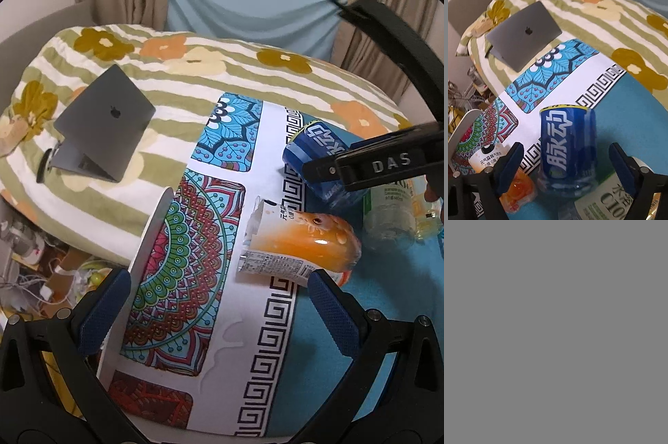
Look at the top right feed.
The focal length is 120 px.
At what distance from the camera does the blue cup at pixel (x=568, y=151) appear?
Around 9.9 centimeters.
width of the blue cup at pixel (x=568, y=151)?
Around 5.2 centimeters.
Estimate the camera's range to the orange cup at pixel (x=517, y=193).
Around 9.9 centimeters.
